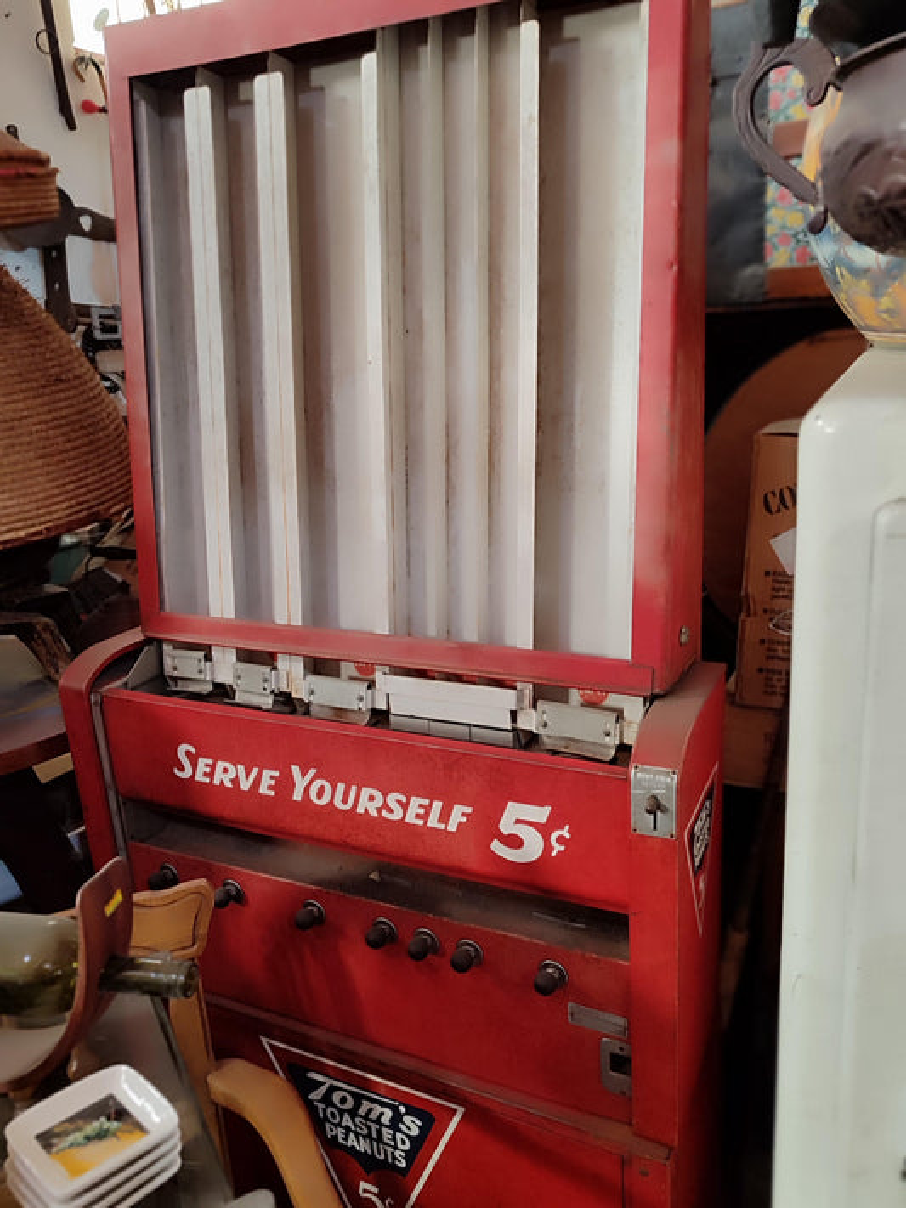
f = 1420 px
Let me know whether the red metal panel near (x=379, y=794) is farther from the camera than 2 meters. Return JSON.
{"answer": false}
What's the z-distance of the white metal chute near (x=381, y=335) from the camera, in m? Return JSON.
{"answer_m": 1.64}
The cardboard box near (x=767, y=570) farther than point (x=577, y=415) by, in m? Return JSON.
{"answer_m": 0.42}
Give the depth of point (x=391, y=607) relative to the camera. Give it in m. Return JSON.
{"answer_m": 1.70}
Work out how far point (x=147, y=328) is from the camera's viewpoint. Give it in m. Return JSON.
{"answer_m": 1.77}
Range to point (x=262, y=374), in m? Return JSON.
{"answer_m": 1.77}
